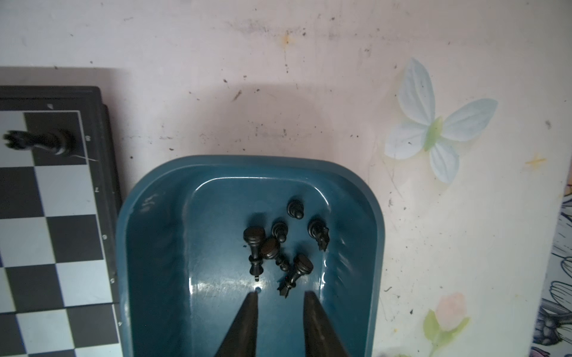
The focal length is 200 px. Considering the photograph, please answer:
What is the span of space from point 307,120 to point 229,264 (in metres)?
0.145

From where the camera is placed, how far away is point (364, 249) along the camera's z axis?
145mm

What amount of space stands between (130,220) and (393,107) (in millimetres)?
223

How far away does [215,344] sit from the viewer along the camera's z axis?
20.1 cm

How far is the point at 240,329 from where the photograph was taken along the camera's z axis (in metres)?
0.068

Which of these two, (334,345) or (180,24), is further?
(180,24)

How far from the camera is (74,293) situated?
162 mm

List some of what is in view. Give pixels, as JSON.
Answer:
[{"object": "rook", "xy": [37, 142]}, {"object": "dark blue tray", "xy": [247, 161]}]

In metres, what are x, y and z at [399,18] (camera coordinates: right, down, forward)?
(0.104, -0.139, 0.175)

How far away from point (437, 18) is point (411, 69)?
1.76 inches

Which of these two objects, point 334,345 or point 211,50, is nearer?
point 334,345

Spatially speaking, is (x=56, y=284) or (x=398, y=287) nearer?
(x=56, y=284)

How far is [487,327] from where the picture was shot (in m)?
0.240

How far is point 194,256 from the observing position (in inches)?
7.27

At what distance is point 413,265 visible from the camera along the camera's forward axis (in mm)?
215

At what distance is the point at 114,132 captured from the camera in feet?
0.540

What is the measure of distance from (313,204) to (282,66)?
117 mm

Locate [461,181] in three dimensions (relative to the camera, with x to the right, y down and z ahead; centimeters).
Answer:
(18.6, -0.8, 20.6)
